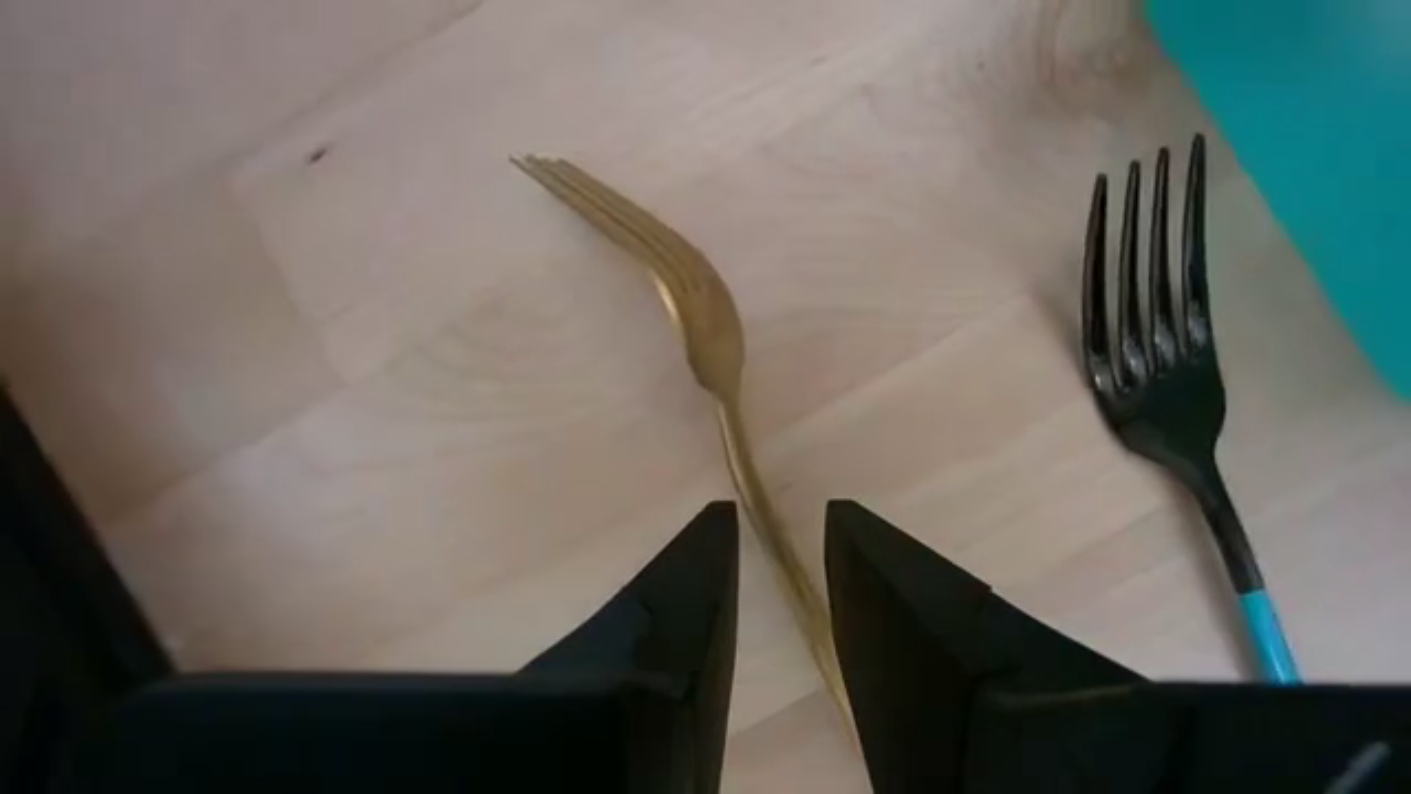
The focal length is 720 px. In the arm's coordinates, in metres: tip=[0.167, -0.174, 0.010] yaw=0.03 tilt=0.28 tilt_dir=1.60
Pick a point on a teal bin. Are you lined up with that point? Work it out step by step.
Teal bin: pixel (1295, 65)
Spot straight below the gripper: (764, 490)
Error right in the image ≈ 0.094 m
Error up in the image ≈ 0.078 m
Image right, in the arm's axes = (cos(yaw), sin(yaw)) = (cos(0.03), sin(0.03)) = (1.000, 0.030)
Image up, in the arm's axes = (-sin(yaw), cos(yaw)) = (-0.030, 1.000)
Move = error right · image right + error up · image up = 0.094 · (1.000, 0.030) + 0.078 · (-0.030, 1.000) = (0.092, 0.081) m
Goal = tip + move = (0.167, -0.174) + (0.092, 0.081) = (0.259, -0.093) m
Distance to move = √(0.092² + 0.081²) = 0.123 m
Lined up (within 0.02 m)? 0.123 ≥ 0.02, so no
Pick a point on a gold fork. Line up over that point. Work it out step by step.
Gold fork: pixel (693, 290)
Spot straight below the gripper: (764, 490)
Error right in the image ≈ -0.014 m
Error up in the image ≈ 0.039 m
Image right, in the arm's axes = (cos(yaw), sin(yaw)) = (cos(0.03), sin(0.03)) = (1.000, 0.030)
Image up, in the arm's axes = (-sin(yaw), cos(yaw)) = (-0.030, 1.000)
Move = error right · image right + error up · image up = -0.014 · (1.000, 0.030) + 0.039 · (-0.030, 1.000) = (-0.015, 0.039) m
Goal = tip + move = (0.167, -0.174) + (-0.015, 0.039) = (0.152, -0.135) m
Distance to move = √((-0.015)² + 0.039²) = 0.042 m
Already lined up (within 0.02 m)? 0.042 ≥ 0.02, so no
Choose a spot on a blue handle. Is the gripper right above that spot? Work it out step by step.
Blue handle: pixel (1266, 631)
Spot straight below the gripper: (764, 490)
Error right in the image ≈ 0.094 m
Error up in the image ≈ -0.026 m
Image right, in the arm's axes = (cos(yaw), sin(yaw)) = (cos(0.03), sin(0.03)) = (1.000, 0.030)
Image up, in the arm's axes = (-sin(yaw), cos(yaw)) = (-0.030, 1.000)
Move = error right · image right + error up · image up = 0.094 · (1.000, 0.030) + (-0.026) · (-0.030, 1.000) = (0.095, -0.023) m
Goal = tip + move = (0.167, -0.174) + (0.095, -0.023) = (0.262, -0.197) m
Distance to move = √(0.095² + (-0.023)²) = 0.098 m
Lined up (within 0.02 m)? 0.098 ≥ 0.02, so no
